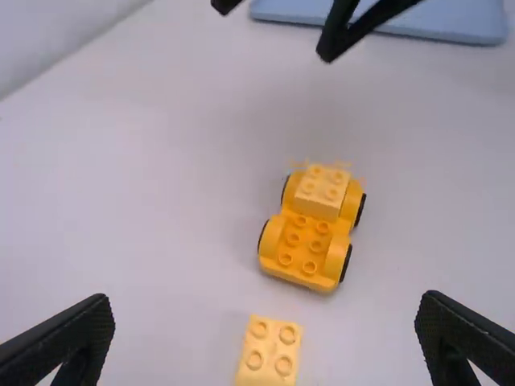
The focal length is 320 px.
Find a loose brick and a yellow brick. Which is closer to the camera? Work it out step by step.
Loose brick: pixel (269, 355), depth ≈ 16.5 cm
Yellow brick: pixel (323, 191), depth ≈ 21.3 cm
Depths: 16.5 < 21.3
Answer: loose brick
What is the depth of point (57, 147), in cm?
31.5
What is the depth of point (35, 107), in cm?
36.6
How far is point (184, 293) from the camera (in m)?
0.21
